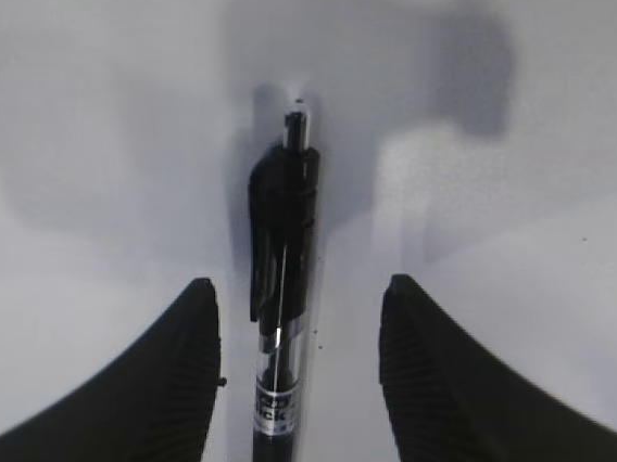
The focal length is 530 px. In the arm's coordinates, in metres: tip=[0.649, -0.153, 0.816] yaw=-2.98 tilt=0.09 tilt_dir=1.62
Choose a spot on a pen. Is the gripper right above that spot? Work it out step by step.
Pen: pixel (281, 268)
Spot straight below the gripper: (297, 272)
Offset right in the image ≈ -0.004 m
Offset up in the image ≈ 0.001 m
Image right, in the arm's axes = (cos(yaw), sin(yaw)) = (cos(-2.98), sin(-2.98)) = (-0.987, -0.161)
Image up, in the arm's axes = (-sin(yaw), cos(yaw)) = (0.161, -0.987)
Move = offset right · image right + offset up · image up = -0.004 · (-0.987, -0.161) + 0.001 · (0.161, -0.987) = (0.004, 0.000) m
Goal = tip + move = (0.649, -0.153) + (0.004, 0.000) = (0.653, -0.153) m
Distance to move = √(0.004² + 0.000²) = 0.004 m
Lined up (within 0.02 m)? 0.004 < 0.02, so yes
